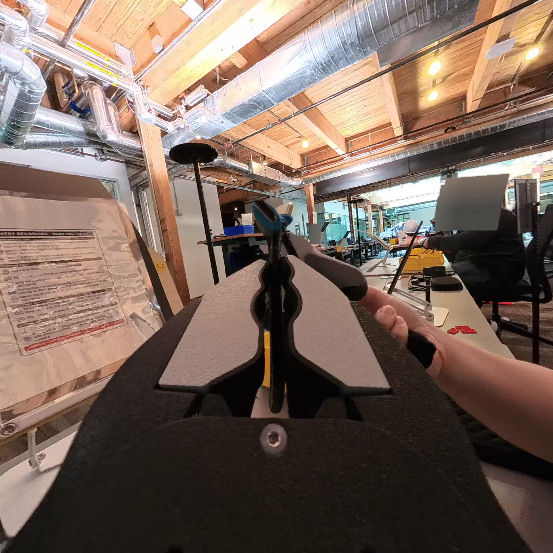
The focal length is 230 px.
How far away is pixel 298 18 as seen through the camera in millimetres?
2544

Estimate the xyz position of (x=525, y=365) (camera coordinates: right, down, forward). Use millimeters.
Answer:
(278, 100, 259)

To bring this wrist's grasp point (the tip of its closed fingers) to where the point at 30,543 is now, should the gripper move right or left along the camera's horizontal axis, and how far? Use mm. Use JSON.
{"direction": "left", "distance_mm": 40}

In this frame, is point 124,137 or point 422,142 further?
point 422,142

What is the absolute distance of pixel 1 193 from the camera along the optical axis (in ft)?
1.08

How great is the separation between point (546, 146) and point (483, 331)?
651.7cm

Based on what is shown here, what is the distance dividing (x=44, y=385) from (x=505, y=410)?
53.9cm

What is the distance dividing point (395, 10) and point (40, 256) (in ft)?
8.79

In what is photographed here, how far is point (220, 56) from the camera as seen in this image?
223.8cm

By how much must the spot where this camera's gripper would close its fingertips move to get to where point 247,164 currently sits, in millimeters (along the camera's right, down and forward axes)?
(-622, -2377, 4802)

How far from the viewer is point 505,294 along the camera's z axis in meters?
1.66

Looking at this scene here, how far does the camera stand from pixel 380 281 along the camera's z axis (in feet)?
5.45

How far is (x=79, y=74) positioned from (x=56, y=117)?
574 millimetres

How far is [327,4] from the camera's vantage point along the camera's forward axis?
2.43 m

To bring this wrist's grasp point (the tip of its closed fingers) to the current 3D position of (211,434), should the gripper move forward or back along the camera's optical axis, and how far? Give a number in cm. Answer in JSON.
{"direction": "back", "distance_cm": 9.4}

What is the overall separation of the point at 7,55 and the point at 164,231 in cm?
174.0

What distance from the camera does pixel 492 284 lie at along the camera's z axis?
1661 mm

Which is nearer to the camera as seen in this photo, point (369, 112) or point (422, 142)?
point (369, 112)

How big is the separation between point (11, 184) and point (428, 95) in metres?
5.84

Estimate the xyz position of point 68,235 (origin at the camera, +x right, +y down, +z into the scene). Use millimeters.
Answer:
(-337, -66, 376)

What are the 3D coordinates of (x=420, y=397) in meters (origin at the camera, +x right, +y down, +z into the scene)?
(0.038, 0.032, 0.062)

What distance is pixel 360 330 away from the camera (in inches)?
3.21

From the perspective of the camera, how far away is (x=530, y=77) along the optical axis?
13.026 feet

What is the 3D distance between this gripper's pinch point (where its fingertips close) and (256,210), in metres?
0.03

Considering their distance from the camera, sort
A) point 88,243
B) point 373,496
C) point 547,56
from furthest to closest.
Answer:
point 547,56
point 88,243
point 373,496

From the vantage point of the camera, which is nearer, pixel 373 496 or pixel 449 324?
pixel 373 496

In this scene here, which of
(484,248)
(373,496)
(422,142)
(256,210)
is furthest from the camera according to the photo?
(422,142)
